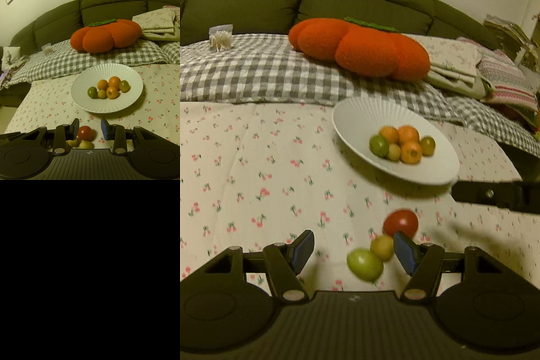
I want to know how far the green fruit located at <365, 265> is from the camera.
173 millimeters

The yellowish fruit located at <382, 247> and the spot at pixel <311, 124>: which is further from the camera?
the spot at pixel <311, 124>

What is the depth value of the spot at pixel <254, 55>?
353 millimeters

